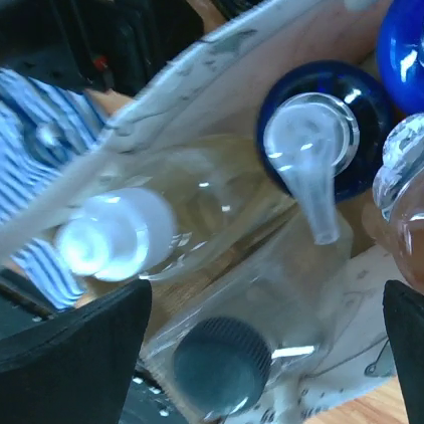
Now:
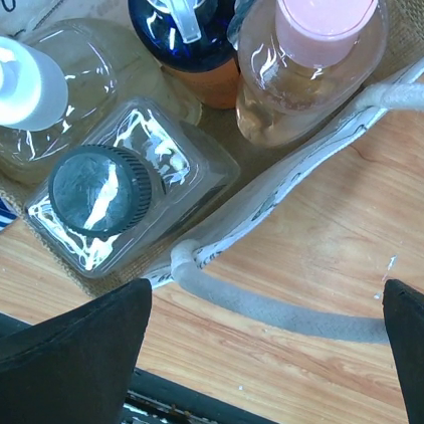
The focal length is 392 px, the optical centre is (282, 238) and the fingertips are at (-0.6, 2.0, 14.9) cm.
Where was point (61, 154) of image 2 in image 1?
[180, 291]
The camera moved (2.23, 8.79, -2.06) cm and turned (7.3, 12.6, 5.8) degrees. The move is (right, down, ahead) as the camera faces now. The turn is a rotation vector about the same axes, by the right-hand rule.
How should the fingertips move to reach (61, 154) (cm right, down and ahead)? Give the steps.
Match in image 1: (180, 291)
Lens distortion: small
Without the rotation = (180, 291) rotated by (-7.3, -12.6, -5.8) degrees = (86, 366)
Disparity in y = 366 - 154 = 212 px
Pixels from centre = 366 - 238 = 128 px
Depth = (focal length × move down - pixels from centre × move ahead) / disparity = (392 × 8.79 - 128 × (-2.06)) / 212 = (3445.68 - (-263.68)) / 212 = 3709.36 / 212 = 17.5 cm
Right of the camera = (x - centre x) × depth / focal length = (61 - 282) × 17.5 / 392 = -9.9 cm
Down from the camera = (y - centre y) × depth / focal length = (154 - 238) × 17.5 / 392 = -3.8 cm
From the fingertips = (right, down, depth) - fingertips = (-9.9, -3.8, 17.5) - (-0.6, 2.0, 14.9) = (-9.3, -5.8, 2.6) cm
Would closing now pinch that exact spot? no
